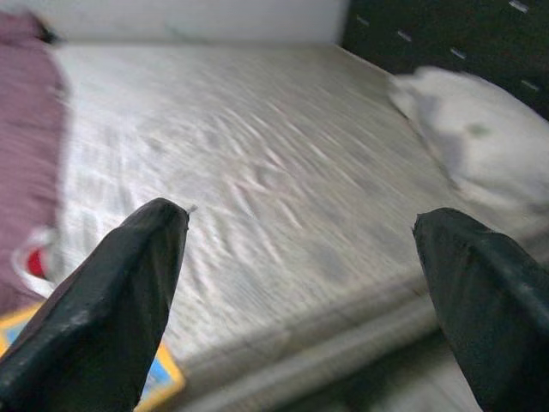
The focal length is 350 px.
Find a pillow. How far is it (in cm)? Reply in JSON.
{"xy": [485, 136], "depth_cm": 83.9}
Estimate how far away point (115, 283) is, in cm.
6.1
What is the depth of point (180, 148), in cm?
82.3
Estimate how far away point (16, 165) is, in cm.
66.1
